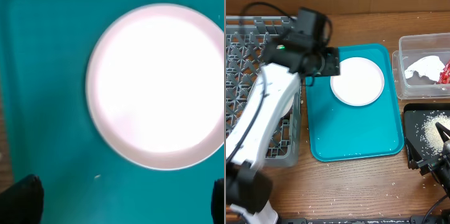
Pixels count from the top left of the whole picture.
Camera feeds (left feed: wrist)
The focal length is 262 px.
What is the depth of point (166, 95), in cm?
30.7
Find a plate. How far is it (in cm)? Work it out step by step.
Pixel: (164, 85)
Endpoints: (164, 4), (164, 170)
Apparent size = 170 - 4 = 166 px
Real size ~ 18.5 cm
Depth = focal length * real size / apparent size = 262 * 18.5 / 166 = 29.2 cm
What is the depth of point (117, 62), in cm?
29.1
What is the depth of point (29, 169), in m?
0.28
